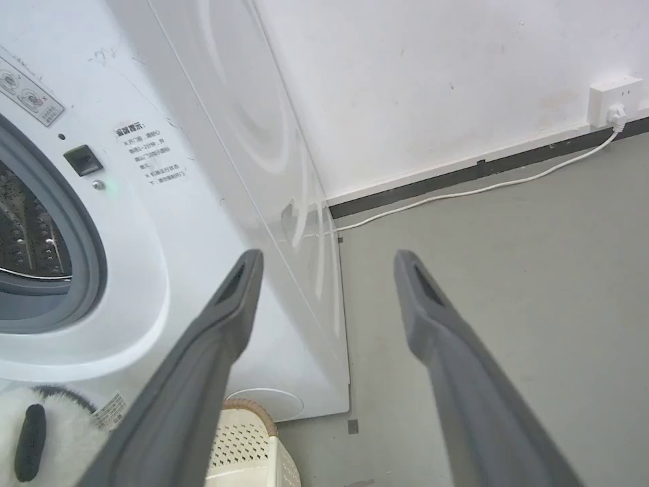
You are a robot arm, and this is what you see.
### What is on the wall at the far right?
It is a white electrical socket with a plug in it.

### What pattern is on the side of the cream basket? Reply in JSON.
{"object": "cream basket", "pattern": "small holes"}

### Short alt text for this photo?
Gripper beside a white washing machine

### Please tell me the depth of the wall socket at pixel (612, 101) as seen from the camera. Measure in inches.
27.9 inches

